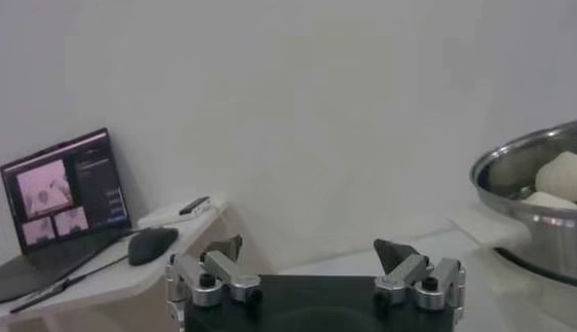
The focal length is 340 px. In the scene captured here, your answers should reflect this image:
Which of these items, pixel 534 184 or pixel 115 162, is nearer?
pixel 534 184

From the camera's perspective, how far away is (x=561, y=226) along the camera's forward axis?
28.4cm

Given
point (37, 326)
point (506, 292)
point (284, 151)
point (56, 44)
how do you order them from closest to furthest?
point (506, 292) < point (284, 151) < point (56, 44) < point (37, 326)

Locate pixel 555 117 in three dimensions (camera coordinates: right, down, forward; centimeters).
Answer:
(51.3, -9.2, 62.7)

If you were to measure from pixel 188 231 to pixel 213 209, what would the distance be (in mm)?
101

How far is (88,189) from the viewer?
839mm

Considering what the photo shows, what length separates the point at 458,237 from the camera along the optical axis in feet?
2.23

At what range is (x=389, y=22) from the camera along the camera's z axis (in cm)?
65.8

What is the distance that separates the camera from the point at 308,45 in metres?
0.70

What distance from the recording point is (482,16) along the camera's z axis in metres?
0.62

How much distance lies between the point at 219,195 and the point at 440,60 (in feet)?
1.86

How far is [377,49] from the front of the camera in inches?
26.56

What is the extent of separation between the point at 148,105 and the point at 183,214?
279 mm

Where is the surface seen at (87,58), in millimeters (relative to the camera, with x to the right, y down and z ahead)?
(-480, -258, 808)

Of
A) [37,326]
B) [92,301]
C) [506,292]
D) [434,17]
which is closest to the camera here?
[506,292]

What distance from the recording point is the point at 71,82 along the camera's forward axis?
0.83 meters

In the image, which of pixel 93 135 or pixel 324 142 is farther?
pixel 93 135

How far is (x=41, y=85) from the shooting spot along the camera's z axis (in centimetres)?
84.8

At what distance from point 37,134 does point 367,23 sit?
859 mm

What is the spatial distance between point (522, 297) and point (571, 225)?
0.424ft

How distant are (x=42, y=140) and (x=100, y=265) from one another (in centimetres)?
46.1

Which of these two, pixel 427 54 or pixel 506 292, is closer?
pixel 506 292

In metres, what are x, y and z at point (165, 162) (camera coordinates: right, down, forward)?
(-0.297, -0.008, 0.823)
